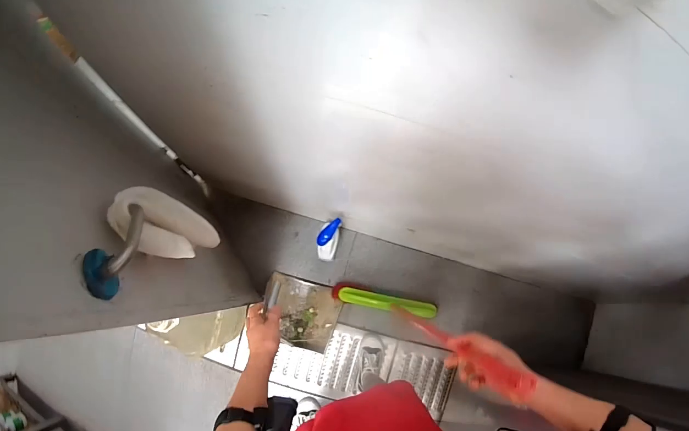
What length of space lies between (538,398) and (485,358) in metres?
0.095

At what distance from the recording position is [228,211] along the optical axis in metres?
1.384

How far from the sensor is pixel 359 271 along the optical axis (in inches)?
50.30

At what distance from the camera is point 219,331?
3.071 ft

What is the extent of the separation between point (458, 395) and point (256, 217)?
1.104 m

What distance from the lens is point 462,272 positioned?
1.401 metres

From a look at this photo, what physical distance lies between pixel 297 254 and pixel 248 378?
0.857 metres

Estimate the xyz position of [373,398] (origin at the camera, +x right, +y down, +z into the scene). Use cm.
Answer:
(6.5, 45.6, 75.3)

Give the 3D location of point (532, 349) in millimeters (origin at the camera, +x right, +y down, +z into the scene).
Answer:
(861, 616, 1297)

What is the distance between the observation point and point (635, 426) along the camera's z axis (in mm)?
220

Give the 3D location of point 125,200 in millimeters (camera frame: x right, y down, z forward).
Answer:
(-300, -25, 391)

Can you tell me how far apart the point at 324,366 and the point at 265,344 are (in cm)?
81.9

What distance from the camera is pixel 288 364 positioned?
1197 millimetres

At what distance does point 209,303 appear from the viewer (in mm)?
656

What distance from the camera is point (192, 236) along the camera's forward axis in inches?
21.99

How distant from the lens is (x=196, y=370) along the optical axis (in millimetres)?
1178
